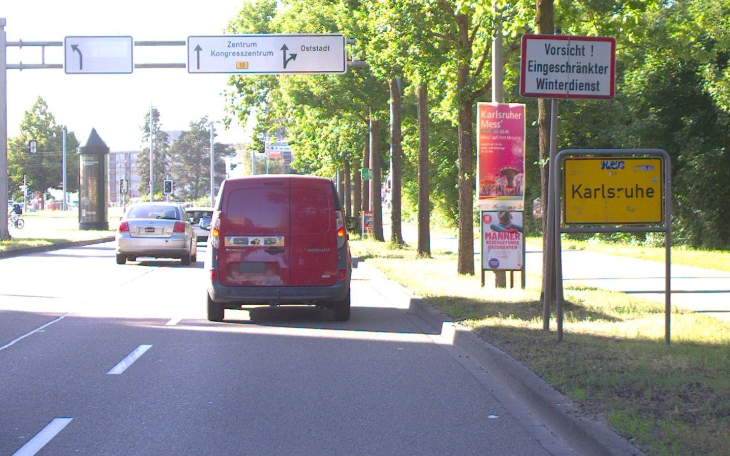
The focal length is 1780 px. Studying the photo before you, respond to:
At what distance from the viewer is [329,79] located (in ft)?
191

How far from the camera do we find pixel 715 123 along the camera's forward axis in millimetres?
52577

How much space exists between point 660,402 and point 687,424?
99 centimetres

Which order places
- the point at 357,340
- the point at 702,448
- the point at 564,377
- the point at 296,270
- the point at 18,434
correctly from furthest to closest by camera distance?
1. the point at 296,270
2. the point at 357,340
3. the point at 564,377
4. the point at 18,434
5. the point at 702,448

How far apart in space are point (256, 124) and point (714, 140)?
31.6m

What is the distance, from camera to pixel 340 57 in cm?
5575

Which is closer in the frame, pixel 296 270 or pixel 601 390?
pixel 601 390

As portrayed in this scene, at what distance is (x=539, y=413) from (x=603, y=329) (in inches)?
220

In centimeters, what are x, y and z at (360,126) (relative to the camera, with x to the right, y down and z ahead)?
(-16, -411, 7228)

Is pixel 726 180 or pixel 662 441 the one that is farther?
pixel 726 180

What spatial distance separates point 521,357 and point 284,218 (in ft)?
20.1

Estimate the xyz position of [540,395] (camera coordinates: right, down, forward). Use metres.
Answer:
(1.24, 1.17, 12.54)

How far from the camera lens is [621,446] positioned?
9.65 m

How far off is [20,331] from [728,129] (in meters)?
36.2

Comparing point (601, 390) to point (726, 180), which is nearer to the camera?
point (601, 390)

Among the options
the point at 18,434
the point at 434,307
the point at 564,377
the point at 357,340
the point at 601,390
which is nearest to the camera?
the point at 18,434

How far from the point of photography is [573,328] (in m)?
17.6

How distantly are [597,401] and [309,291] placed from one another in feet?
30.5

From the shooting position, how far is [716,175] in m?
52.0

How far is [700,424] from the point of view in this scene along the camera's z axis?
10383 millimetres

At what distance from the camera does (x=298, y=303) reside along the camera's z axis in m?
20.5

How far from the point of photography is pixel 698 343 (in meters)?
16.1

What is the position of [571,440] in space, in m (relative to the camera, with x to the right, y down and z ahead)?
(1.27, 1.30, 10.96)
